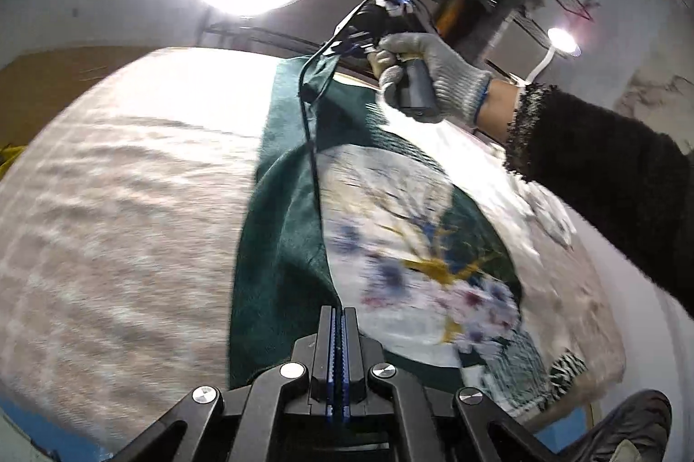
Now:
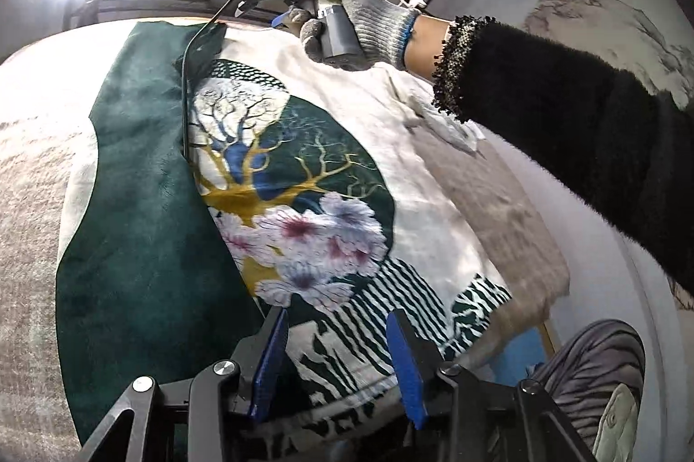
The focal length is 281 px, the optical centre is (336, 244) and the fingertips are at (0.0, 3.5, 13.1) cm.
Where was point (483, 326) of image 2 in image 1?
[567, 387]
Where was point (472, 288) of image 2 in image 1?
[563, 358]
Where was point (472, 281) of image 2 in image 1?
[563, 353]
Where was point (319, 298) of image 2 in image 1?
[483, 350]
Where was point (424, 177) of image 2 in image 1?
[539, 269]
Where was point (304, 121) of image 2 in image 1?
[466, 211]
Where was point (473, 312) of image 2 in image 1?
[562, 376]
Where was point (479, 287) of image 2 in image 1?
[567, 358]
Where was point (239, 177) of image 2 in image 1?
[434, 251]
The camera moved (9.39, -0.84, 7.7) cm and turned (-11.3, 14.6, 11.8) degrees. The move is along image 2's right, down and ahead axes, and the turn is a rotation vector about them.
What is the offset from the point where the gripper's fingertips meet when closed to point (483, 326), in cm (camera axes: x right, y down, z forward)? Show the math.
In image 1: (567, 387)
Lens distortion: too large to triangulate
Depth by eye ≈ 21.0 cm
Right of the camera ≈ 12.7 cm
Down from the camera ≈ 7.0 cm
From the fingertips = (right, down, depth) − fingertips = (12.7, 7.0, 21.0) − (0.0, 3.5, 13.1) = (12.7, 3.5, 7.9) cm
Would closing now pinch that exact spot? no
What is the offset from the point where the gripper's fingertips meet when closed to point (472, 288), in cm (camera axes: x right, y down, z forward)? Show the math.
In image 1: (563, 358)
Lens distortion: too large to triangulate
Depth by eye ≈ 23.3 cm
Right of the camera ≈ 12.5 cm
Down from the camera ≈ 4.0 cm
From the fingertips = (right, down, depth) − fingertips = (12.5, 4.0, 23.3) − (0.0, 3.5, 13.1) = (12.5, 0.5, 10.2) cm
Would closing now pinch that exact spot? no
